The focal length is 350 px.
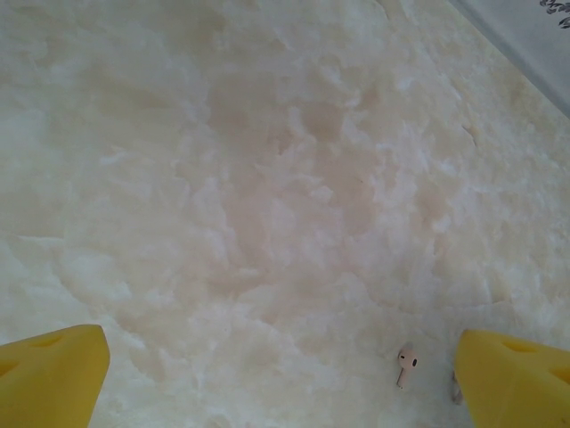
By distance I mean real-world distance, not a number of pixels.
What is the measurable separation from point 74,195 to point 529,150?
457 mm

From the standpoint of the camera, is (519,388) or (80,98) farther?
(80,98)

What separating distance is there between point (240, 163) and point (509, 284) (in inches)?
12.49

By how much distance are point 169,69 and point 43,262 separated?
147 millimetres

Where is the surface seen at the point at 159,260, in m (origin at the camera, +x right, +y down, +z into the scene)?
(-0.078, 0.029, 0.230)

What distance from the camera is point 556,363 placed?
0.071 metres

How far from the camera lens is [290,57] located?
0.917ft

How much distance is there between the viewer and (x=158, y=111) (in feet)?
0.774

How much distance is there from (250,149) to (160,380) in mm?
169

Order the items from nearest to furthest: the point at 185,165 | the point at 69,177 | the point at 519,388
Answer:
the point at 519,388, the point at 69,177, the point at 185,165

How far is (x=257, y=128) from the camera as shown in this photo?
26.4 centimetres

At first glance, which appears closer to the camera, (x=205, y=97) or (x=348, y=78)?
(x=205, y=97)

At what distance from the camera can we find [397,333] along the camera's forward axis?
0.305 meters

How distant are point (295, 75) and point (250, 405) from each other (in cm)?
25.2

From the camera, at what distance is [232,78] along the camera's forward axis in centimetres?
25.8

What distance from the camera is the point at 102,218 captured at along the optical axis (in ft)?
0.715

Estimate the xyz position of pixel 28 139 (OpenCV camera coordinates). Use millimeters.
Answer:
(-148, -46, 205)

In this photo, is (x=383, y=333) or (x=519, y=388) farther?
(x=383, y=333)

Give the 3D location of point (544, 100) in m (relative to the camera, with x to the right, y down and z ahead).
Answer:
(0.319, -0.140, 0.416)

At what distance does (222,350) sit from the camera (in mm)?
242

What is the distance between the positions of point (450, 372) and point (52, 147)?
14.62 inches

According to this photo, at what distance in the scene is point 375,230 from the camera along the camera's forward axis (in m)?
0.302

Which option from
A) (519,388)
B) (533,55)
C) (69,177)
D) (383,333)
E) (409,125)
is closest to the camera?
(519,388)
